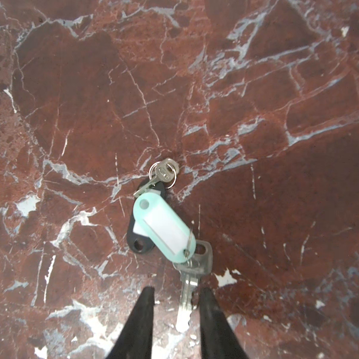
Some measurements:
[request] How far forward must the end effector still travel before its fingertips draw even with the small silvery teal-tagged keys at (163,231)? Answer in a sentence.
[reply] Ignoring sideways offset, the small silvery teal-tagged keys at (163,231) is ahead of the fingertips along the approach axis by 0.039 m.
